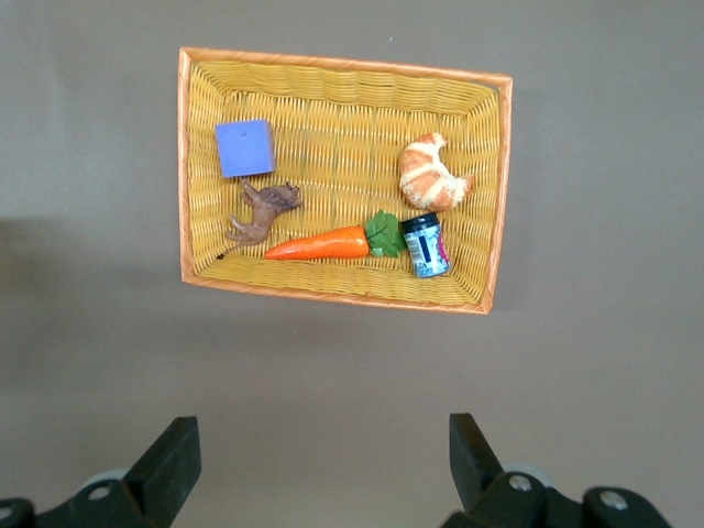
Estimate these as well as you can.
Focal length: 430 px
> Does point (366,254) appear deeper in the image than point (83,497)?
Yep
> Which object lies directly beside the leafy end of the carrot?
The small jar with a dark lid
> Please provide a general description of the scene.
A rectangular yellow wicker basket with a light brown rim rests on a plain grey surface. It holds a blue block, a brown animal figurine, a carrot with a green top, a croissant and a small jar with a dark lid. Two black gripper fingers are visible at the bottom of the image.
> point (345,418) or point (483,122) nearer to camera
Point (483,122)
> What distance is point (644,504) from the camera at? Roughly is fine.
Approx. 9 cm
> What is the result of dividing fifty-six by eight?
Fifty-six divided by eight equals seven.
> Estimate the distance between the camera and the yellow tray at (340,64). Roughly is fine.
Approx. 49 cm
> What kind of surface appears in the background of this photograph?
The background is a plain, smooth grey surface.
